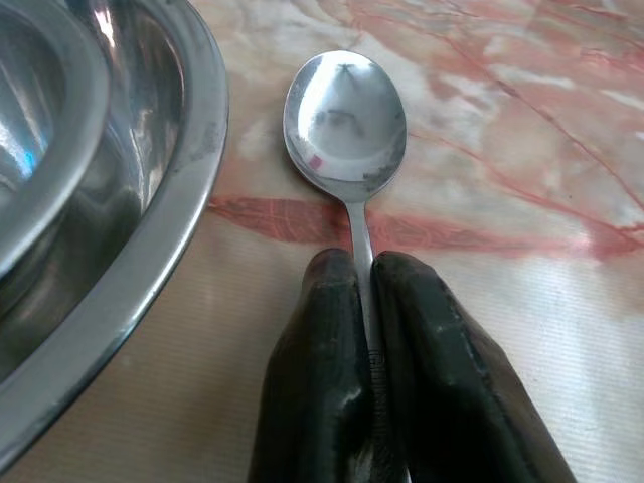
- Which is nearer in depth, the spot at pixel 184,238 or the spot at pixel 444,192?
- The spot at pixel 184,238
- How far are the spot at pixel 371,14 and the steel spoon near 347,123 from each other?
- Roughly 9.1 centimeters
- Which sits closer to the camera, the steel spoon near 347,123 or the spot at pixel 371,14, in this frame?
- The steel spoon near 347,123
